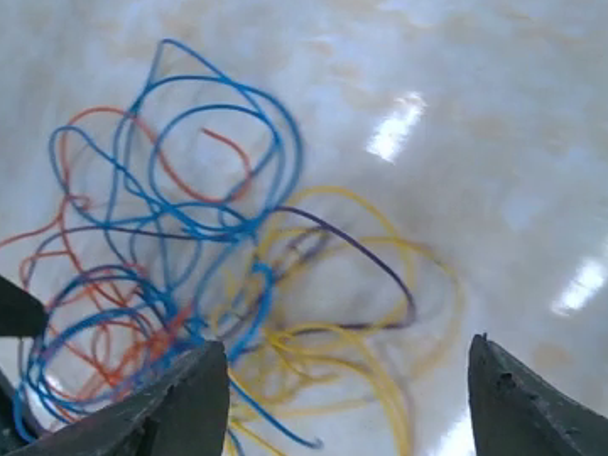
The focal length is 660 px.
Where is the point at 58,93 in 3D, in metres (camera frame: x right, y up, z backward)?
(-0.131, 0.072, -0.373)

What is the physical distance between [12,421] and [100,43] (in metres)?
0.213

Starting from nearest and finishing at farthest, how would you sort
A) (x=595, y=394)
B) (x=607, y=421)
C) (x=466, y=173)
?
(x=607, y=421), (x=595, y=394), (x=466, y=173)

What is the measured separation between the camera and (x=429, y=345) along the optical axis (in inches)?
9.87

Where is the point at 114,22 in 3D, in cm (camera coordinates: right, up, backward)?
(-9.6, 10.4, -35.3)

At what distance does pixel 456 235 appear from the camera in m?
0.248

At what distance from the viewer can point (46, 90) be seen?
379mm

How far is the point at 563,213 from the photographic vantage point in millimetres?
227

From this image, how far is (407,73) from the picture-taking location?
0.263m

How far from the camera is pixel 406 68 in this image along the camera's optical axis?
263mm

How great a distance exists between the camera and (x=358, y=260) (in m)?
0.269

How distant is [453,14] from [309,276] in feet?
0.391

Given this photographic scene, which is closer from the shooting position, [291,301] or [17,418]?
[291,301]

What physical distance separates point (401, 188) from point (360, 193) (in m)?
0.018

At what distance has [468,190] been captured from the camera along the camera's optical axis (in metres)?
0.246

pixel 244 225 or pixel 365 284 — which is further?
pixel 244 225

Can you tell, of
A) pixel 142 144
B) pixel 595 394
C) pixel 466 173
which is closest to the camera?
pixel 595 394

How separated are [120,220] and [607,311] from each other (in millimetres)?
234

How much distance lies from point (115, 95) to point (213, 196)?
3.30 inches

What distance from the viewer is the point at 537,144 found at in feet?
0.767

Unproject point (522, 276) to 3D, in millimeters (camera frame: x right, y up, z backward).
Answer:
(79, -17, -233)

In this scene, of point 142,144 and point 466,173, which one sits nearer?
point 466,173

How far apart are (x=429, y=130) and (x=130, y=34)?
0.173 m
